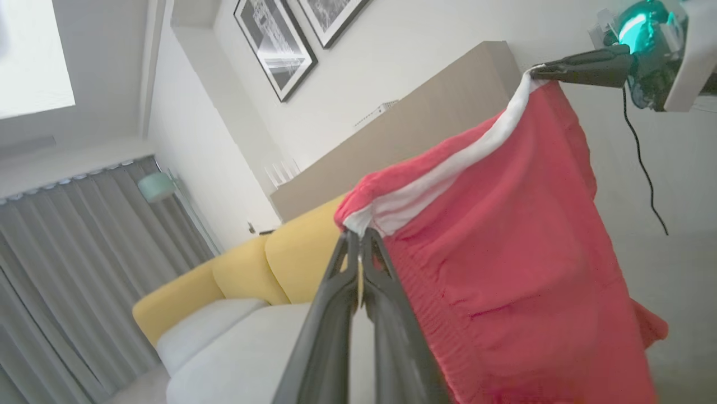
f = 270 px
**Where along the depth axis is the spot at (144, 102), counting from the camera?**
8.2 ft.

**Between the spot at (376, 123) and the spot at (263, 321), how far is it?**
3.1 ft.

**Check whether the distance from the camera to the spot at (263, 321) is below 3 ft.**
No.

**Need depth of the spot at (317, 101) from the camera.**
5.2 ft.

**Determine the distance from the spot at (180, 161) to the spot at (590, 126).**
10.2 ft.

**Please report the distance between the lens and the spot at (180, 161).**
8.8 ft.

**How far apart, point to point, are the spot at (116, 251) and the spot at (144, 102)?**
5.0 ft.

**Of the spot at (116, 251) and the spot at (376, 123), which has the smaller depth?**
The spot at (376, 123).

